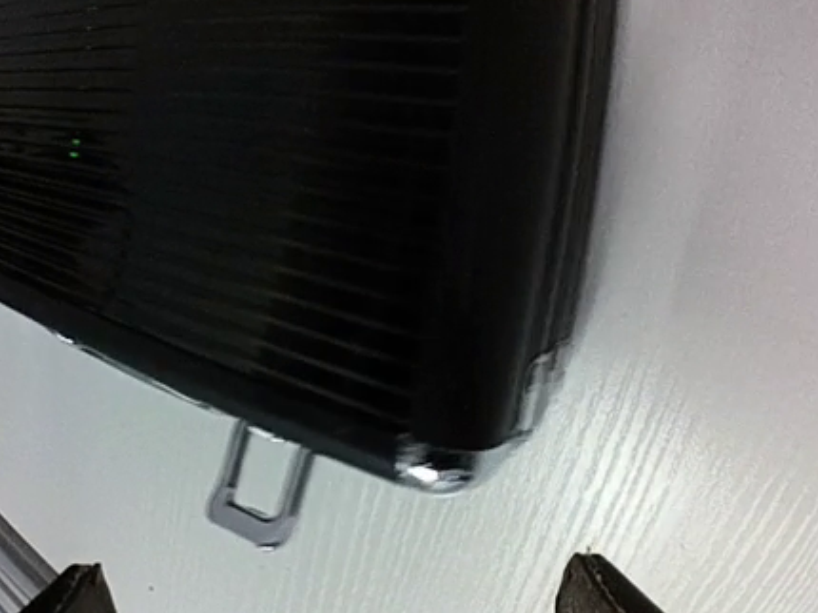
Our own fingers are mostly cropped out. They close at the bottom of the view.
**my fingertips and the silver latch at 259,488, less than 30cm apart? (Y/N)**
Y

